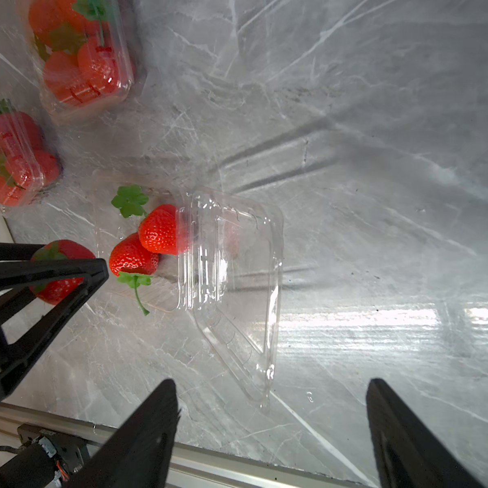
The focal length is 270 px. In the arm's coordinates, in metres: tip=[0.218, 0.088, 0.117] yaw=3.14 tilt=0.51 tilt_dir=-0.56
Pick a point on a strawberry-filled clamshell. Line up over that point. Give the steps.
Strawberry-filled clamshell: pixel (18, 170)
Where the gripper would land: (341, 287)
Error right in the picture ≈ -0.311 m
Error up in the picture ≈ 0.076 m
Picture right, in the arm's axes = (cos(yaw), sin(yaw)) = (cos(3.14), sin(3.14)) = (-1.000, 0.002)
Picture up, in the arm's axes = (-sin(yaw), cos(yaw)) = (-0.002, -1.000)
Move = error right * picture right + error up * picture up = -0.311 * (-1.000, 0.002) + 0.076 * (-0.002, -1.000) = (0.311, -0.077) m
Target = tip + move = (0.218, 0.088) + (0.311, -0.077) = (0.529, 0.011) m
Distance to move = sqrt(0.311^2 + (-0.077)^2) = 0.320 m
Lined up to begin with (within 0.02 m)? 0.320 >= 0.02, so no
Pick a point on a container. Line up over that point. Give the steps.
Container: pixel (219, 280)
Where the gripper would land: (341, 287)
Error right in the picture ≈ -0.103 m
Error up in the picture ≈ -0.011 m, after correcting for the viewing angle (in raw pixels, the point is above the landing spot)
Picture right, in the arm's axes = (cos(yaw), sin(yaw)) = (cos(3.14), sin(3.14)) = (-1.000, 0.002)
Picture up, in the arm's axes = (-sin(yaw), cos(yaw)) = (-0.002, -1.000)
Move = error right * picture right + error up * picture up = -0.103 * (-1.000, 0.002) + (-0.011) * (-0.002, -1.000) = (0.103, 0.011) m
Target = tip + move = (0.218, 0.088) + (0.103, 0.011) = (0.321, 0.099) m
Distance to move = sqrt(0.103^2 + 0.011^2) = 0.104 m
Lined up to begin with (within 0.02 m)? 0.104 >= 0.02, so no
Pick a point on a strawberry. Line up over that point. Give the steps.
Strawberry: pixel (132, 261)
Where the gripper would land: (341, 287)
Error right in the picture ≈ -0.169 m
Error up in the picture ≈ 0.004 m
Picture right, in the arm's axes = (cos(yaw), sin(yaw)) = (cos(3.14), sin(3.14)) = (-1.000, 0.002)
Picture up, in the arm's axes = (-sin(yaw), cos(yaw)) = (-0.002, -1.000)
Move = error right * picture right + error up * picture up = -0.169 * (-1.000, 0.002) + 0.004 * (-0.002, -1.000) = (0.169, -0.004) m
Target = tip + move = (0.218, 0.088) + (0.169, -0.004) = (0.387, 0.084) m
Distance to move = sqrt(0.169^2 + (-0.004)^2) = 0.169 m
Lined up to begin with (within 0.02 m)? 0.169 >= 0.02, so no
